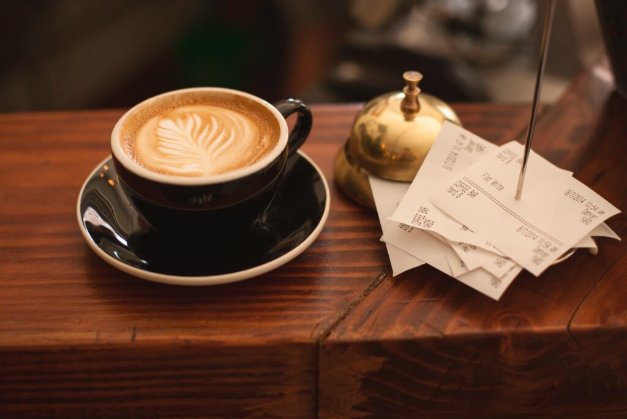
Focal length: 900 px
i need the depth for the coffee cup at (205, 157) 52.8 cm
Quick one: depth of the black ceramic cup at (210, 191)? 49.7 cm
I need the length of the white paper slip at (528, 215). 10.4 cm
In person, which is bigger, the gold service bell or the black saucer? The black saucer
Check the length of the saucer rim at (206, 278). 12.6 cm
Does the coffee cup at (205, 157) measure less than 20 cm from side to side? Yes
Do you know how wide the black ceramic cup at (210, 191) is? 10.6 cm
